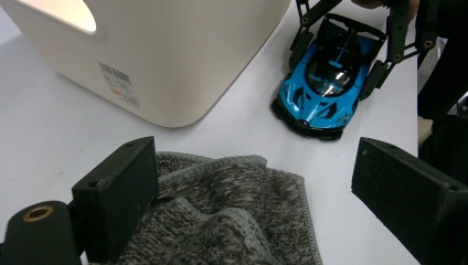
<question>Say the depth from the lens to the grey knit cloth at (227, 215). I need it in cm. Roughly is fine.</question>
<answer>approximately 12 cm</answer>
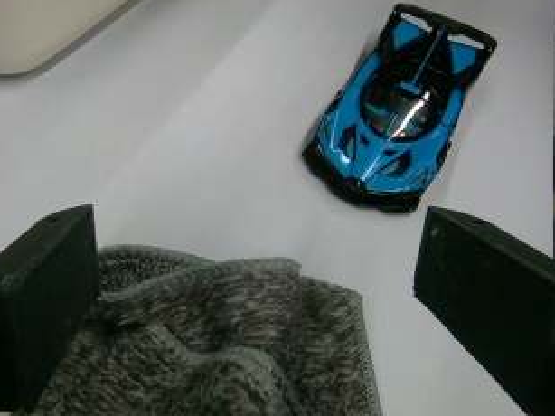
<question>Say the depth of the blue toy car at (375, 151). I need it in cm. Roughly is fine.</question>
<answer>approximately 21 cm</answer>
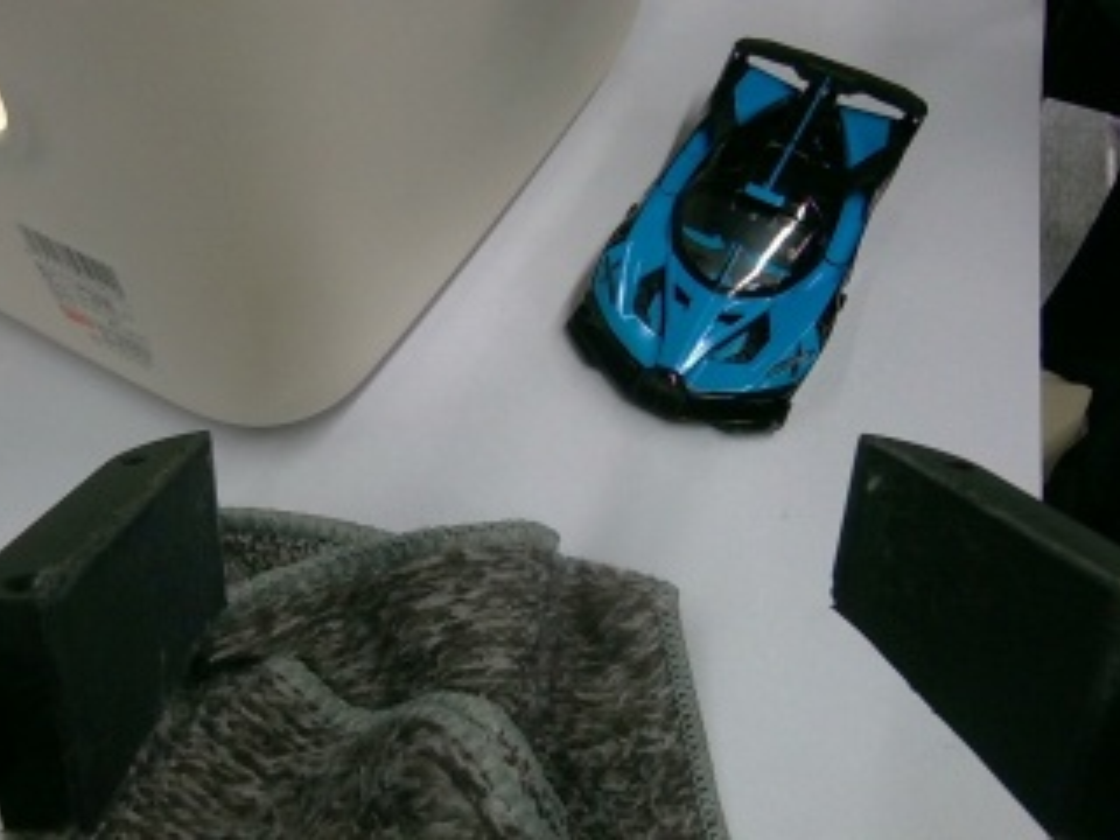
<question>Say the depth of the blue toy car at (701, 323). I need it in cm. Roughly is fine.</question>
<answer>approximately 21 cm</answer>
